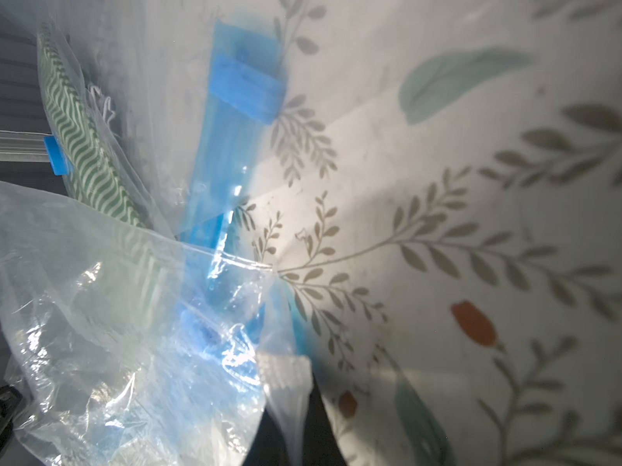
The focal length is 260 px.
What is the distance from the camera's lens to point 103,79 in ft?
0.64

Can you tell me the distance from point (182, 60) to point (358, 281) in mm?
128

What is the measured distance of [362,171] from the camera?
0.233 feet

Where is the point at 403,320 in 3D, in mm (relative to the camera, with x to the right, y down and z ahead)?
(23, 21, 68)

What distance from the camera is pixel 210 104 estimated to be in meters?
0.11

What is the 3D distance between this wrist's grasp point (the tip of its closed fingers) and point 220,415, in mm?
59

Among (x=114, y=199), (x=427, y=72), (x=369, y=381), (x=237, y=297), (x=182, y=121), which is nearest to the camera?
(x=427, y=72)

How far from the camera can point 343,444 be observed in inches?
3.49

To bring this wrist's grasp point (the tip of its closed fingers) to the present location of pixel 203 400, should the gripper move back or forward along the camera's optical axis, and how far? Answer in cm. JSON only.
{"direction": "forward", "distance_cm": 3.5}

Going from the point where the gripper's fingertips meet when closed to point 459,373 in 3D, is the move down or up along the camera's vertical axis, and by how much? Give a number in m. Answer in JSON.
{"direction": "up", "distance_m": 0.020}

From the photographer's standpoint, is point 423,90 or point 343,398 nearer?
point 423,90

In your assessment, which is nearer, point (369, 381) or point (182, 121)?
point (369, 381)

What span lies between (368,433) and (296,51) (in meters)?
0.11

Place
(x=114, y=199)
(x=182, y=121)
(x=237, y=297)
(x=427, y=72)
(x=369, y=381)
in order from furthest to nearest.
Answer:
1. (x=114, y=199)
2. (x=182, y=121)
3. (x=237, y=297)
4. (x=369, y=381)
5. (x=427, y=72)

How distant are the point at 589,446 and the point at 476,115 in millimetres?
58

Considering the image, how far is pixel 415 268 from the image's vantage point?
0.212 feet

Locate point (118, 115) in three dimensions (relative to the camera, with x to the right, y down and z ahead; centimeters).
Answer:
(-14.2, -8.1, 18.3)

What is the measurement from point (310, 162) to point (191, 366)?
0.11 meters

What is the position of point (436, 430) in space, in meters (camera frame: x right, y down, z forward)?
(0.030, 0.045, 0.066)

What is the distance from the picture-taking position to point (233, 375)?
0.371 feet

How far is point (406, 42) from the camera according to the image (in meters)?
0.06

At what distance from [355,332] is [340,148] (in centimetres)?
5.1

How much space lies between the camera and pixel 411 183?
6.3cm

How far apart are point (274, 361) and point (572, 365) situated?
7.9 cm

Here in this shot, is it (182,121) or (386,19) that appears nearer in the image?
(386,19)

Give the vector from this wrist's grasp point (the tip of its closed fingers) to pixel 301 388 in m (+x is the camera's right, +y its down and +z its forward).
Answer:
(0.001, -0.006, -0.017)

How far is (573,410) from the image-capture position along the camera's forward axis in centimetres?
4.9
